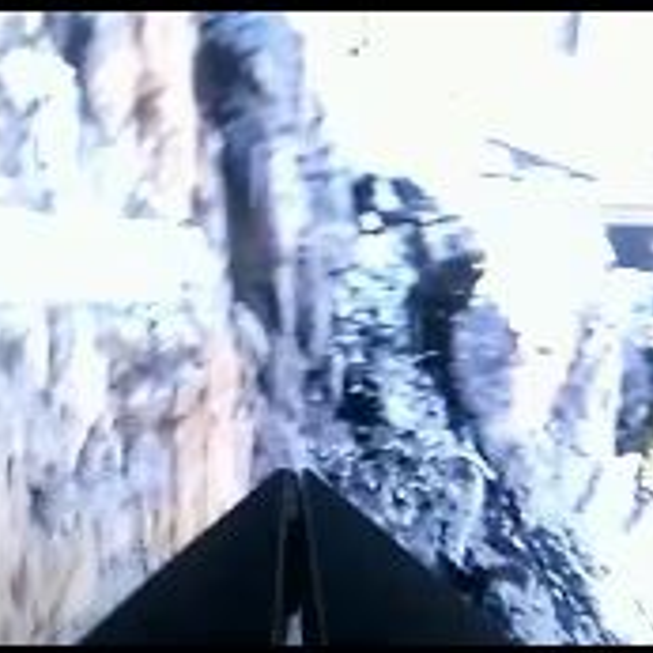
* **measured depth of pixel (239, 583):** 11.2 centimetres.
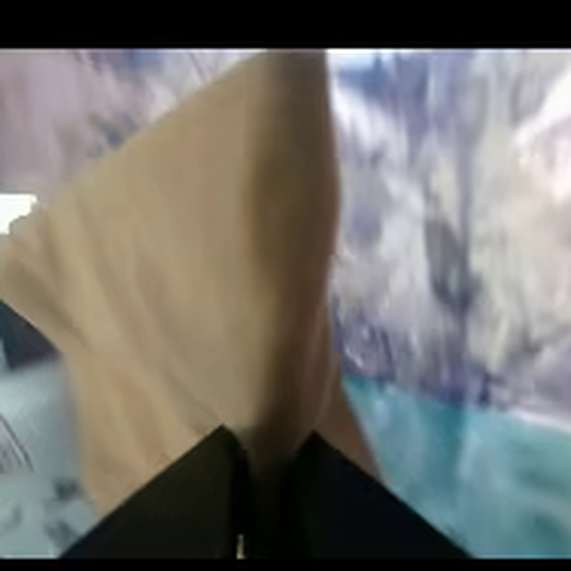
* **measured depth of pixel (566, 432):** 20.3 centimetres.
